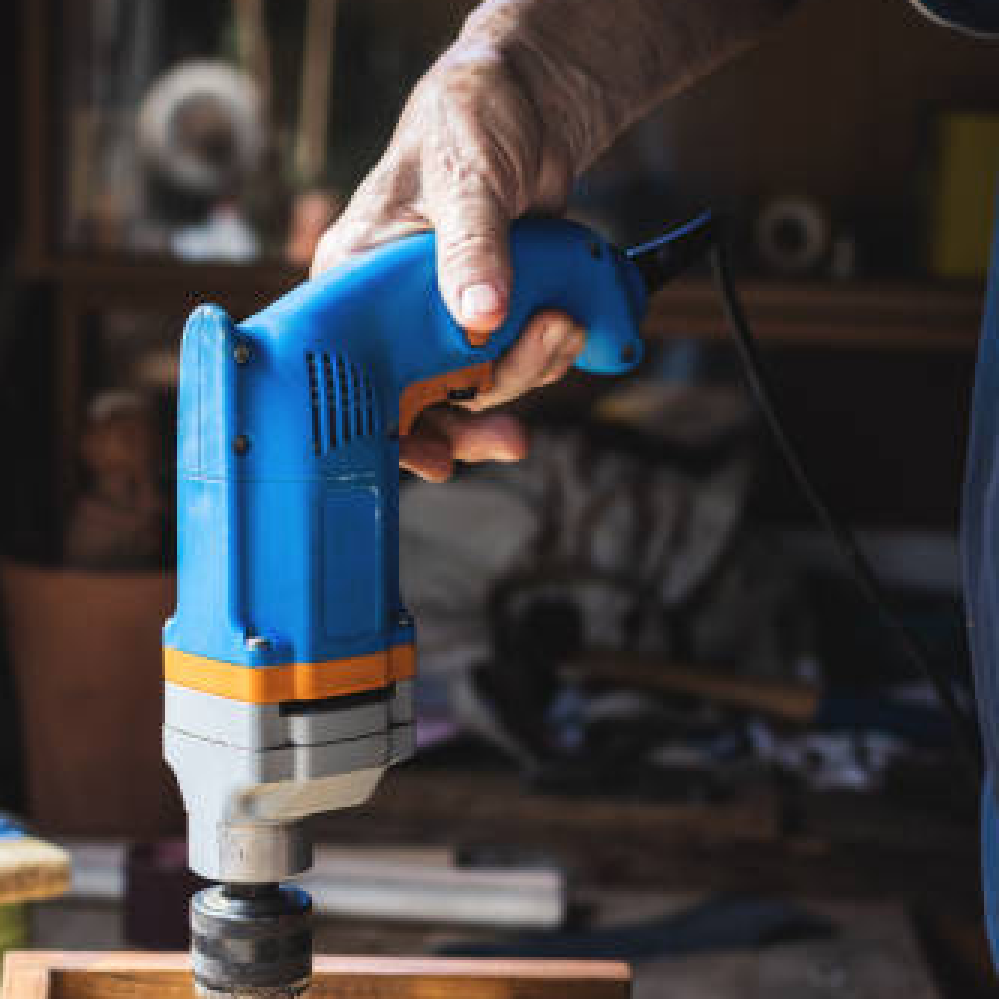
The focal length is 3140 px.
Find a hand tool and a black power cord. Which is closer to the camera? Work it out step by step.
Hand tool: pixel (328, 568), depth ≈ 104.6 cm
Black power cord: pixel (793, 460), depth ≈ 128.0 cm
Depths: 104.6 < 128.0
Answer: hand tool
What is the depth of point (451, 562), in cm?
207.2
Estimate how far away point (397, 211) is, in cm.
110.9
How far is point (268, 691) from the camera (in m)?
1.03
